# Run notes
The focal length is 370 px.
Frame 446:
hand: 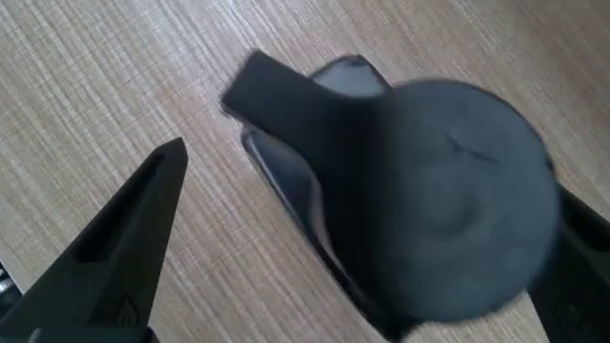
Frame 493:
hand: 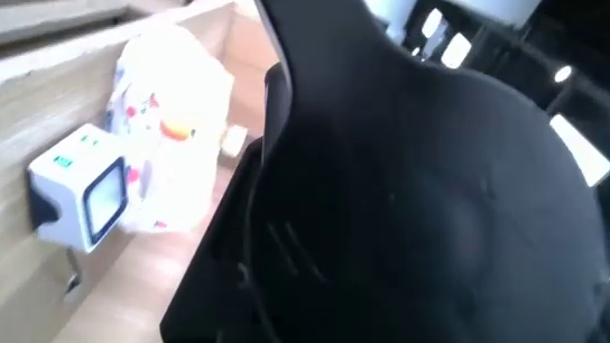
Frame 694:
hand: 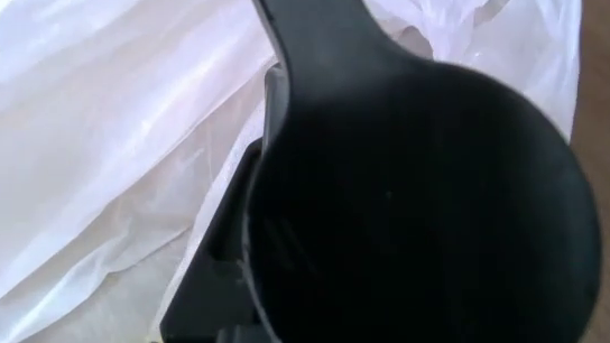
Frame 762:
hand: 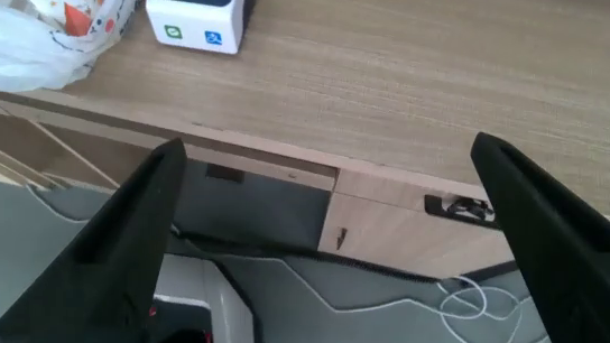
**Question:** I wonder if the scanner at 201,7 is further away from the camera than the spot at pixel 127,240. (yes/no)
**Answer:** Yes.

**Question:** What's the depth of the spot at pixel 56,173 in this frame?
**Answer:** Approximately 99 cm.

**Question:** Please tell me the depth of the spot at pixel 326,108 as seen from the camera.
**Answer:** Approximately 39 cm.

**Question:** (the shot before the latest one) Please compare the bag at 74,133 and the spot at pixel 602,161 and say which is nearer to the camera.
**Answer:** The bag at 74,133.

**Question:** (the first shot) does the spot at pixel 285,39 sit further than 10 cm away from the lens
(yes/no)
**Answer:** Yes.

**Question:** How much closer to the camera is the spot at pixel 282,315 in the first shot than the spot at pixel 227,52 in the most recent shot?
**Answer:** 23 cm.

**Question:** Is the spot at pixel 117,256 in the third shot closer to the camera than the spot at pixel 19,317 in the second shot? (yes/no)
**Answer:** Yes.

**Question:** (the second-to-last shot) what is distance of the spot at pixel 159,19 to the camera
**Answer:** Approximately 16 cm.

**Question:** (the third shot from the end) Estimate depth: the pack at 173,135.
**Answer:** Approximately 48 cm.

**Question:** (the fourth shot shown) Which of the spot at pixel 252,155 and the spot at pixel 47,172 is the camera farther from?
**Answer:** The spot at pixel 47,172.

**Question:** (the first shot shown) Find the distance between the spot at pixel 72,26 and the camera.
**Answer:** Approximately 18 cm.

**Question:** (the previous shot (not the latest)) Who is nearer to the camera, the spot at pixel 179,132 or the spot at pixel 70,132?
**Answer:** The spot at pixel 70,132.

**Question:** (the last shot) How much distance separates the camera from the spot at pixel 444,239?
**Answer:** Approximately 58 cm.

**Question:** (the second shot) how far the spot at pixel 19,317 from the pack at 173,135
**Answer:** Approximately 30 cm.

